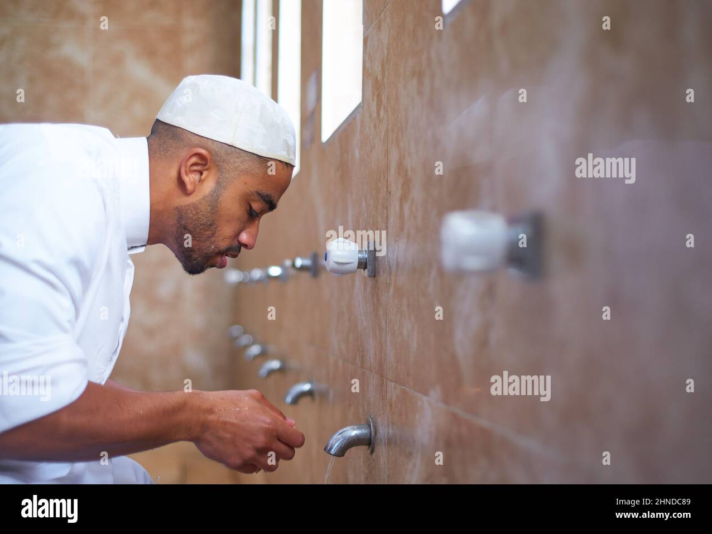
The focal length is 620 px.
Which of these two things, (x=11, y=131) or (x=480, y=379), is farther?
(x=11, y=131)

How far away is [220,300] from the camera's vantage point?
312 cm

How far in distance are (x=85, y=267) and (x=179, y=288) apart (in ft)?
7.74

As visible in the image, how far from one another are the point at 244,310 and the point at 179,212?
1.82 m

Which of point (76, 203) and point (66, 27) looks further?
point (66, 27)

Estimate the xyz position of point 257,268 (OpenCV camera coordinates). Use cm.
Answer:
(-40, 0, 251)

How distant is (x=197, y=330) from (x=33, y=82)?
139 centimetres

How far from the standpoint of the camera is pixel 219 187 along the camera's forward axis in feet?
3.27

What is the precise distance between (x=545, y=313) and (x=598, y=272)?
7 cm

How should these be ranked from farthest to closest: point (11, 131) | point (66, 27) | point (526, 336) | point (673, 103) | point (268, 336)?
1. point (66, 27)
2. point (268, 336)
3. point (11, 131)
4. point (526, 336)
5. point (673, 103)

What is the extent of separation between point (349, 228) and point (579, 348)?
2.33 feet

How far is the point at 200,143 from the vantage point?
0.99 m

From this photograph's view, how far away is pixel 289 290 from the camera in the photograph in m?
1.70

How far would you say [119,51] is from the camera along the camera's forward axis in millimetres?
3004

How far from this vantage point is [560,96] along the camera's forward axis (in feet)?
1.40

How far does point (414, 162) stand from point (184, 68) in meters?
2.62

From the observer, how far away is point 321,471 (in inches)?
51.4

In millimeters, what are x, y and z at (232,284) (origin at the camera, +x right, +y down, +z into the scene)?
(-612, 89, 3104)

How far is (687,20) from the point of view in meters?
0.33

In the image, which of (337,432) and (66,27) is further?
(66,27)

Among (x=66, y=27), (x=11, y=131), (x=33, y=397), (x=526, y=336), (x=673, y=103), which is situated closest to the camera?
(x=673, y=103)

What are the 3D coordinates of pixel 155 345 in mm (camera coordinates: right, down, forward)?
(-974, 383, 3041)

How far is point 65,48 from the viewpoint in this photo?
2.95m
